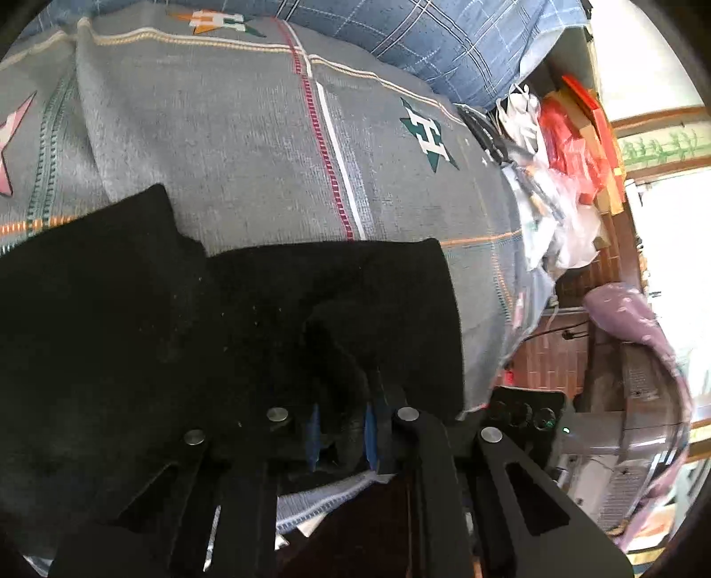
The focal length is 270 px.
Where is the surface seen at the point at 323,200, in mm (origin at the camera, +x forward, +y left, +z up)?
(172, 14, 59)

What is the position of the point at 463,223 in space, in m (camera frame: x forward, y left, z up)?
(0.282, -0.134, 0.076)

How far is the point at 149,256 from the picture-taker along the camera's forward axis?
0.099 m

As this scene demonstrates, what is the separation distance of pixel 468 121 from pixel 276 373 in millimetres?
505

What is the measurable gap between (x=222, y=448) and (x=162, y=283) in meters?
0.078

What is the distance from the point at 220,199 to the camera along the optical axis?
0.432ft

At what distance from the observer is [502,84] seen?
0.379 metres

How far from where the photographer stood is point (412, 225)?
0.224m

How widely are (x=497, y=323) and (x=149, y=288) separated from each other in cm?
36.9

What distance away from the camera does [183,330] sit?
0.349 feet

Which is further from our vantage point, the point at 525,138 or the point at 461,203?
the point at 525,138

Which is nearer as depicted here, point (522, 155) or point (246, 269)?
point (246, 269)

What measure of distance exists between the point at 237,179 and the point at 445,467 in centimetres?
16.1

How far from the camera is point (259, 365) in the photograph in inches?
4.95

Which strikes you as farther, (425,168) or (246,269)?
(425,168)

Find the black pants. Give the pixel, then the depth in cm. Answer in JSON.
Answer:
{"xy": [133, 320], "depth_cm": 9.1}

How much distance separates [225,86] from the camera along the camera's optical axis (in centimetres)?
13.5

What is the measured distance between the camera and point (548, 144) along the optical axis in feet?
1.384
